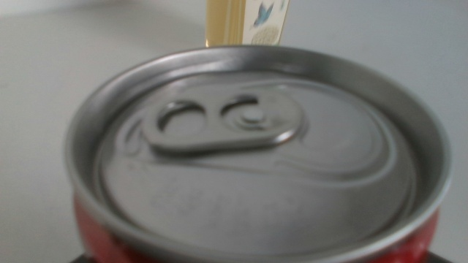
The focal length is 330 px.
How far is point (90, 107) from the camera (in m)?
0.29
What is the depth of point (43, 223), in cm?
21.5
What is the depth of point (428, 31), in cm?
43.4
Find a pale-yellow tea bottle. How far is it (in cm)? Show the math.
Position in the image: (244, 21)
Opposite edges: (206, 23), (283, 23)
Size in the image = 283 - 206 = 77 px
Physical size ≈ 6.6 cm
Depth = focal length * physical size / size in the image = 330 * 6.6 / 77 = 28.3 cm
